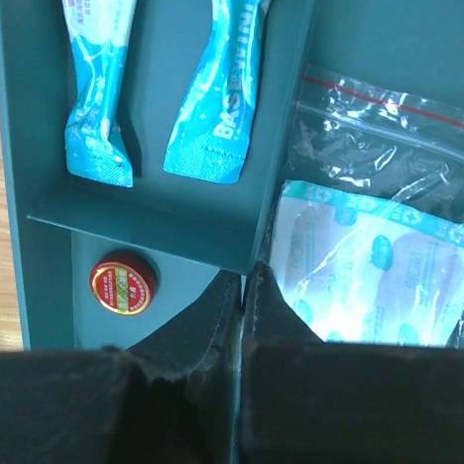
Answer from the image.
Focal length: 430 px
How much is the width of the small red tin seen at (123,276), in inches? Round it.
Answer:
Probably around 1 inch.
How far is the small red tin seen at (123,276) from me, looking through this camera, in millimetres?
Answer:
It's 158 millimetres away.
